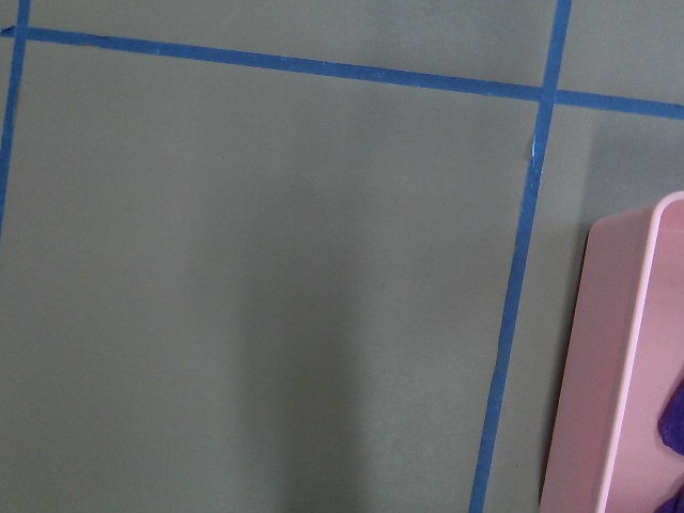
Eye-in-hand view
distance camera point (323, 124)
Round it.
Around 0.36 meters
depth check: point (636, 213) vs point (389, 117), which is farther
Point (389, 117)
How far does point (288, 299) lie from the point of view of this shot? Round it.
Around 0.37 meters
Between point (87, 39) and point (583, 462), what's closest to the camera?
Point (583, 462)
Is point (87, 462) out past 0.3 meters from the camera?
Yes
